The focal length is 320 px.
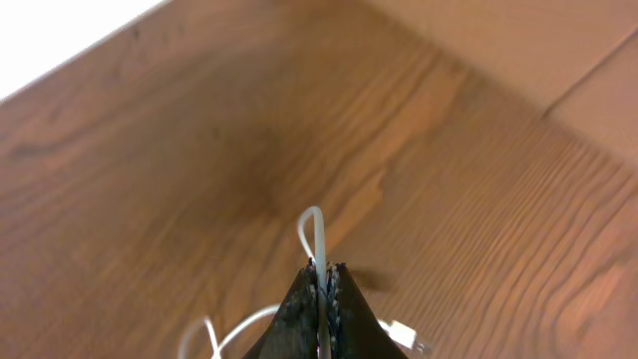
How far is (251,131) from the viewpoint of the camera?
31.7cm

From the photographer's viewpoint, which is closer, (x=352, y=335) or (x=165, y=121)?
(x=352, y=335)

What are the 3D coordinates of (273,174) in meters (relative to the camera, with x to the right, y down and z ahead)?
(-0.039, -0.004, 0.298)

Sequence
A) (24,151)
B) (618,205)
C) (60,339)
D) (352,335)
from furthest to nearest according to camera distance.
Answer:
(24,151) → (618,205) → (60,339) → (352,335)

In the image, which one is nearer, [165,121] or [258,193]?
[258,193]

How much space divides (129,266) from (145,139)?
0.400ft

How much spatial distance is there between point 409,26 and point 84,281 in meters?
0.40

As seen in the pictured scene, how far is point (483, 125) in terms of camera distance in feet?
1.05

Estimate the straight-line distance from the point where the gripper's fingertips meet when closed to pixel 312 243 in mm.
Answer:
177

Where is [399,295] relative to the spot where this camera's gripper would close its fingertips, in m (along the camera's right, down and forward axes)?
(0.066, 0.058, 0.161)

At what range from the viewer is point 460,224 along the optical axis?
0.28m

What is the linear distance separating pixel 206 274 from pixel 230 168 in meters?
0.10

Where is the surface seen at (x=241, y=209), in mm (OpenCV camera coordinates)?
(-65, 28, 284)

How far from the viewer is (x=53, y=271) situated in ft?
0.86

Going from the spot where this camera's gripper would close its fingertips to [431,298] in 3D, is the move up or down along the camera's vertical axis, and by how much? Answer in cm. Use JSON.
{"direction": "down", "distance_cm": 6.1}

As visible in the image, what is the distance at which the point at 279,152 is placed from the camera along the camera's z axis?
308 millimetres

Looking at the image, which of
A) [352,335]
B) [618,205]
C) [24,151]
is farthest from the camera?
[24,151]

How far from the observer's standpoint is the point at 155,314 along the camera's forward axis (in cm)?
25.1

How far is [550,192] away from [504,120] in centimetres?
8.1

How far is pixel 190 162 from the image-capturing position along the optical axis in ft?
1.00

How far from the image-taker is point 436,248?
27.0 centimetres

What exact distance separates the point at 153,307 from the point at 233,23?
0.31 m

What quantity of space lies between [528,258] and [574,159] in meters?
0.11

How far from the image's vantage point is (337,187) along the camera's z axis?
293 mm

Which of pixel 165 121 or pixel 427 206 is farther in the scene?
pixel 165 121

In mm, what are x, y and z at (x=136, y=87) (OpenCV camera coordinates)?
(-189, -95, 338)

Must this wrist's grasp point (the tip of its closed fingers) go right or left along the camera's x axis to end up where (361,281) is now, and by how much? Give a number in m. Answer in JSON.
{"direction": "right", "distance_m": 0.037}
